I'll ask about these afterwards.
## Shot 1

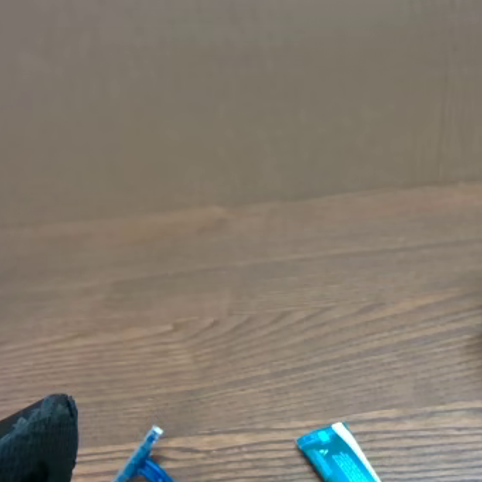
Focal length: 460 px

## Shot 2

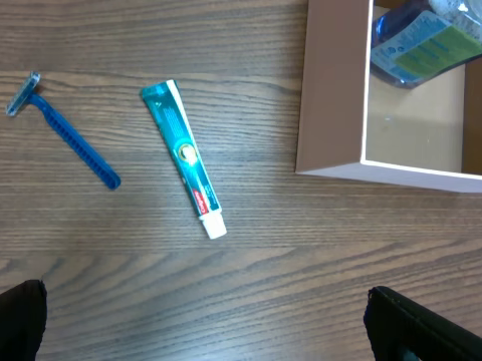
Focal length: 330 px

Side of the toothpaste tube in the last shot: left.
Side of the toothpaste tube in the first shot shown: right.
